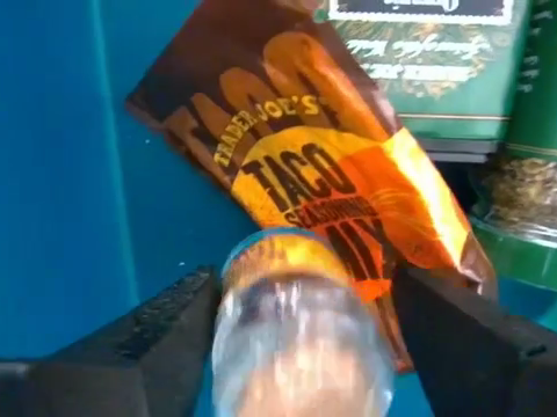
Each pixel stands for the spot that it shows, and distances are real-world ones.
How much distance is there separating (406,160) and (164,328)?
65 millimetres

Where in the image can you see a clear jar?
(297, 348)

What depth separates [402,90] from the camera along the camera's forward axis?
0.099 meters

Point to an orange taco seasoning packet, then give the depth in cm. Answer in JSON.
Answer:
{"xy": [291, 174], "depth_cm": 10.5}

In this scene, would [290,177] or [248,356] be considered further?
[290,177]

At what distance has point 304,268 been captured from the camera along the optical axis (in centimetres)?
9.0

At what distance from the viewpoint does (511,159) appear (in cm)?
10.1

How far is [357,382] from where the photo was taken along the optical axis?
0.258 feet

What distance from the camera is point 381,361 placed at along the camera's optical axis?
85mm

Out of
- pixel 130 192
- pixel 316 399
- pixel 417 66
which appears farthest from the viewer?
pixel 130 192

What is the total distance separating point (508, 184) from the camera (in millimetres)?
103

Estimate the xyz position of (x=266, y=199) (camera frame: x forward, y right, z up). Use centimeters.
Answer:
(11.2, -0.4, 0.3)

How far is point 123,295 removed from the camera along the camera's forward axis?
15.0cm

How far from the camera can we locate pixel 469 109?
10.0cm

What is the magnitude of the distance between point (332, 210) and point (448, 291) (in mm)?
35

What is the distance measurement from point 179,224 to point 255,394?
0.082 meters

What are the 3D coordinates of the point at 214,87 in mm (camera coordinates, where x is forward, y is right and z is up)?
(103, -18, 33)

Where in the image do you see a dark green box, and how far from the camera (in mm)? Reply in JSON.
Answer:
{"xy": [419, 58], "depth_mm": 97}

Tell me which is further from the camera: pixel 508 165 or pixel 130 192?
pixel 130 192

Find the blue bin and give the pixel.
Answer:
(36, 174)
